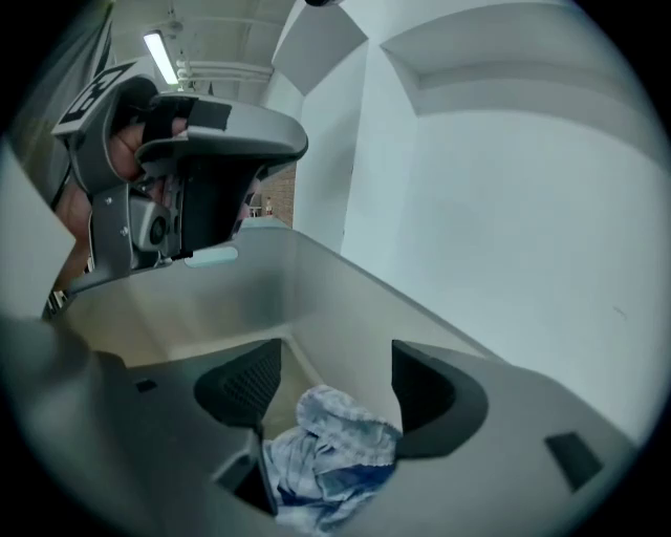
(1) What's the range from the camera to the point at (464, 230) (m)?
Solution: 0.287 m
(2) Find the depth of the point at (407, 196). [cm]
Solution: 39.5 cm
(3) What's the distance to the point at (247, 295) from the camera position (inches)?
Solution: 10.1 in
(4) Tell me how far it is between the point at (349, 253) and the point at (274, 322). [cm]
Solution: 23.2 cm
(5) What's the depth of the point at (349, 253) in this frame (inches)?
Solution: 15.1 in
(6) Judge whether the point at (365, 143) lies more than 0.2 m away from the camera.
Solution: Yep
